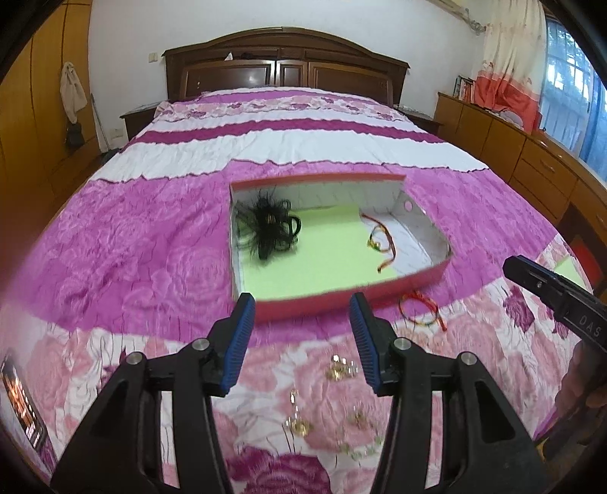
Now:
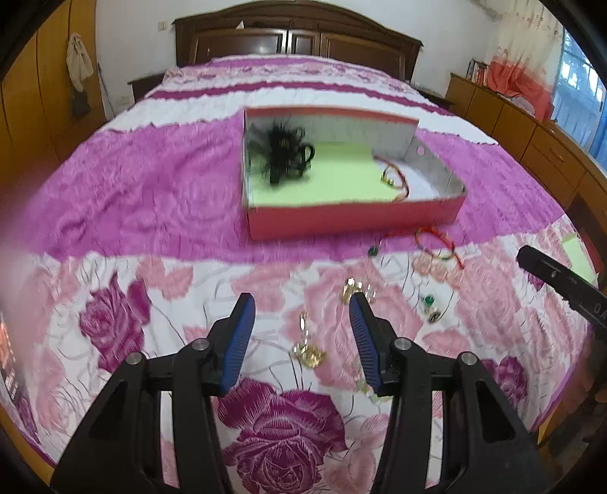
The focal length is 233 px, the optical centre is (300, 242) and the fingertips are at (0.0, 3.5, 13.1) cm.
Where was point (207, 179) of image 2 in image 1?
[199, 253]
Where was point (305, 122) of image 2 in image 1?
[291, 191]
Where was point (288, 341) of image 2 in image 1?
[281, 415]
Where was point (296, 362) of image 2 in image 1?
[289, 432]
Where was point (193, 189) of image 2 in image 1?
[186, 266]
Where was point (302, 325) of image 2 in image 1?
[293, 401]
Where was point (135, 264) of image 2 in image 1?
[141, 344]
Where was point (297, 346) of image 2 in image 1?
[288, 420]
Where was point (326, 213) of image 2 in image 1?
[311, 301]
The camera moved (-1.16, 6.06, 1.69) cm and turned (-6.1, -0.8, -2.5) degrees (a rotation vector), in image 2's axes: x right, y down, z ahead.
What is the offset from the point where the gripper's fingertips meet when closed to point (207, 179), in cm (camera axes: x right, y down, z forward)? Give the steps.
In image 1: (199, 253)
Lens distortion: too large to triangulate
Estimated depth ≈ 28.0 cm
Right of the camera ≈ -12.0 cm
Down from the camera ≈ -8.2 cm
Offset = (right, down, depth) - fingertips = (-12.0, -8.2, 28.0) - (0.0, 3.5, 13.1) = (-12.0, -11.7, 14.9) cm
Is that point where the fingertips would close? no
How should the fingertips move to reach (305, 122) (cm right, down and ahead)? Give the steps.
In image 1: (291, 191)
Lens distortion: too large to triangulate
Estimated depth ≈ 29.3 cm
Right of the camera ≈ 0.8 cm
Down from the camera ≈ -16.6 cm
Offset = (right, down, depth) - fingertips = (0.8, -16.6, 29.3) - (0.0, 3.5, 13.1) = (0.8, -20.1, 16.2) cm
Is that point where the fingertips would close? no
